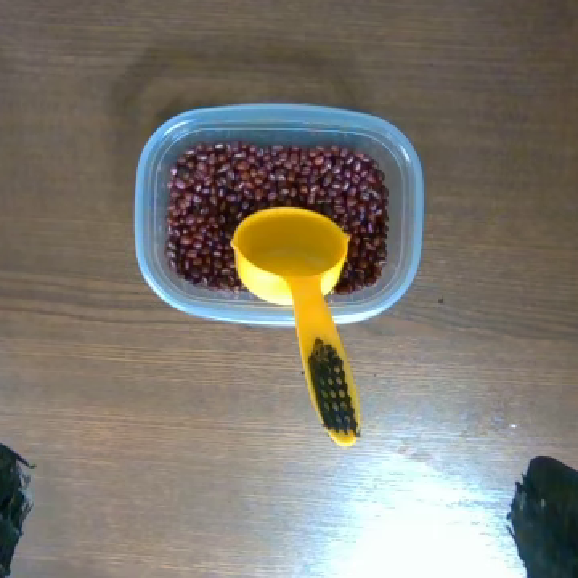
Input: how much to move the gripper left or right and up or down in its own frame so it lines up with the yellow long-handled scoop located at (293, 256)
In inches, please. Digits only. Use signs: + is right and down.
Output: 0.3, 1.3
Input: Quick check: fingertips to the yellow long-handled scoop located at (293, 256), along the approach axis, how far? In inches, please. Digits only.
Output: 7.9
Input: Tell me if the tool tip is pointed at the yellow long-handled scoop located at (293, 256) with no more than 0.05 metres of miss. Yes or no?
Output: Yes.
